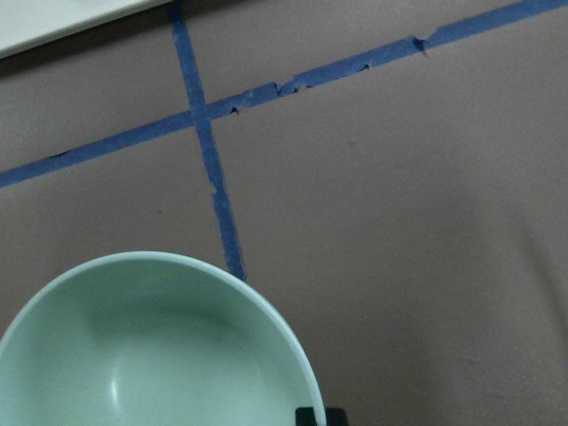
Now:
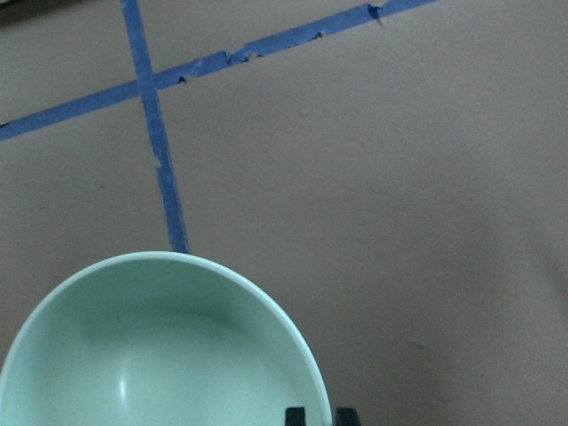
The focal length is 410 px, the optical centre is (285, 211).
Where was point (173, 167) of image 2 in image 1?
[227, 193]
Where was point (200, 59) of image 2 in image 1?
[251, 91]
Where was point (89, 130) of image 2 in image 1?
[145, 158]
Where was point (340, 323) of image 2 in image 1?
[392, 342]
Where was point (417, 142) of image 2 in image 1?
[464, 169]
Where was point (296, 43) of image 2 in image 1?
[344, 75]
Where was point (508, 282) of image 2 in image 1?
[555, 303]
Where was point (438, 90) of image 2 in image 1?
[483, 119]
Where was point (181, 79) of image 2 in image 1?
[233, 109]
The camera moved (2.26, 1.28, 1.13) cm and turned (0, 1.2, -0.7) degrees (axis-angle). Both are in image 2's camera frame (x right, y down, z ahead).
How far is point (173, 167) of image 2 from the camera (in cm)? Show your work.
Same point in image 1: (227, 193)
Lens distortion: small
Corrected for the turn = (227, 193) rotated by (0, -1.2, 0.7) degrees = (218, 192)
Shift in x = 218 - 173 = 45 px
Pixels from centre = 218 - 285 = -67 px
Depth = (focal length * move right - pixels from centre * move ahead) / shift = (410 * 2.26 - (-67) * 1.13) / 45 = (926.6 - (-75.71)) / 45 = 1002.31 / 45 = 22.3 cm
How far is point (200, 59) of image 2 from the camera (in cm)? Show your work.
Same point in image 1: (251, 91)
Lens distortion: small
Corrected for the turn = (251, 91) rotated by (0, -1.2, 0.7) degrees = (244, 90)
Shift in x = 244 - 200 = 44 px
Pixels from centre = 244 - 285 = -41 px
Depth = (focal length * move right - pixels from centre * move ahead) / shift = (410 * 2.26 - (-41) * 1.13) / 44 = (926.6 - (-46.33)) / 44 = 972.93 / 44 = 22.1 cm
